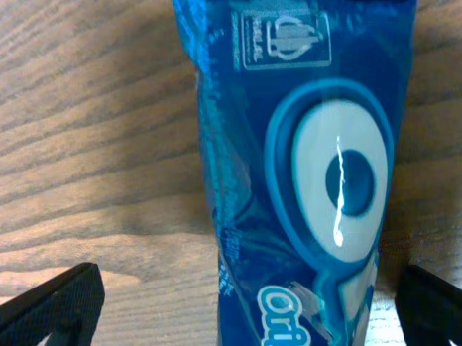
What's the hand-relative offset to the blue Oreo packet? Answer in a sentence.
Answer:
I'd say 1.0 cm right, 6.6 cm up and 1.4 cm back.
